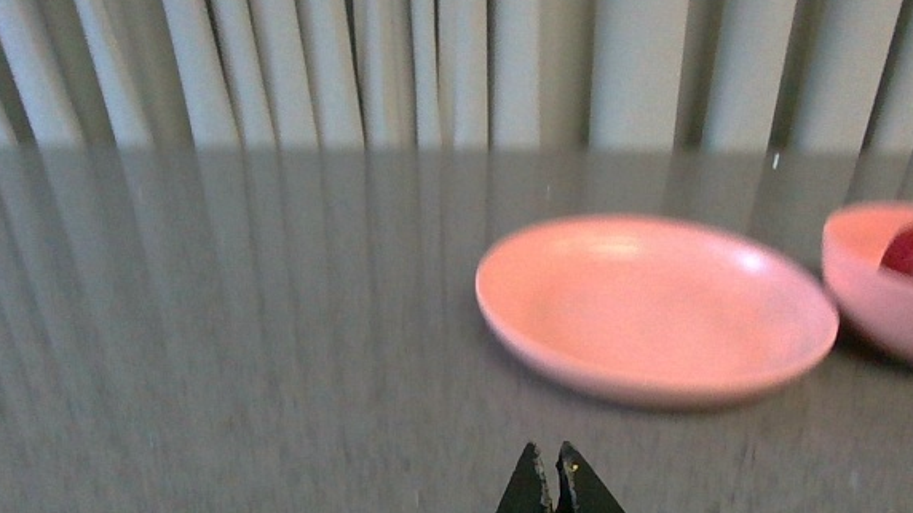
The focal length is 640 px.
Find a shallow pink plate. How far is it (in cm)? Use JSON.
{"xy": [658, 312], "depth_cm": 37.4}
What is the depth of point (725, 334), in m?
0.353
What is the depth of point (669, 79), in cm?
68.3
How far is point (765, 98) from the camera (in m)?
0.689
